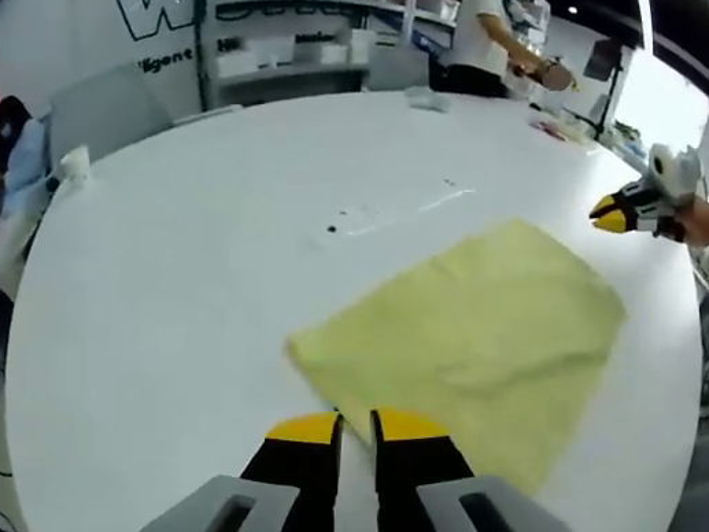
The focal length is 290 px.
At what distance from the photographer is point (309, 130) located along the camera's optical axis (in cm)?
55.3

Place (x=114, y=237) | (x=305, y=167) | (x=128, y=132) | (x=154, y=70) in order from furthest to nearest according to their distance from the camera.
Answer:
(x=154, y=70) > (x=128, y=132) > (x=305, y=167) > (x=114, y=237)

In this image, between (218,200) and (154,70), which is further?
(154,70)

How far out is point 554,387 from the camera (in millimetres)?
201

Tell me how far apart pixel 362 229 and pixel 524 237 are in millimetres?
223

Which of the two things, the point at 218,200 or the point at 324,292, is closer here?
the point at 324,292

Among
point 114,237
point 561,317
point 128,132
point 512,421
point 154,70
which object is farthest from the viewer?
point 154,70

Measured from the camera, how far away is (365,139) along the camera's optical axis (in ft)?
1.76

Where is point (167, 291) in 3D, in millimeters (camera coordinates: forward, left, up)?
(250, 188, -23)

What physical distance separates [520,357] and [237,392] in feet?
0.79

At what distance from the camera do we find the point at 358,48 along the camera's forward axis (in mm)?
1762

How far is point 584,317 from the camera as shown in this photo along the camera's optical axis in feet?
0.85

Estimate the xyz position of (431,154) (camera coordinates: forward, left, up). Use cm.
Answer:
(51.4, -14.5, 21.4)

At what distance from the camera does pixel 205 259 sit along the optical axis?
0.931ft

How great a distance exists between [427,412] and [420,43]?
3613mm

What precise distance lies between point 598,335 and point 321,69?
2137 millimetres

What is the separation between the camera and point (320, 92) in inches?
90.39

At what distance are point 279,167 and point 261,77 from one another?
5.150ft

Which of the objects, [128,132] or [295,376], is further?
[128,132]

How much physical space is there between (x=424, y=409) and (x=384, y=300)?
10.4cm

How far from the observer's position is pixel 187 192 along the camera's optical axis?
14.76 inches

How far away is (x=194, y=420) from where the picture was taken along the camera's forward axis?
0.17 meters

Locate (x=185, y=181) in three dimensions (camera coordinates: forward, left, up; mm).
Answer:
(398, 270, 138)
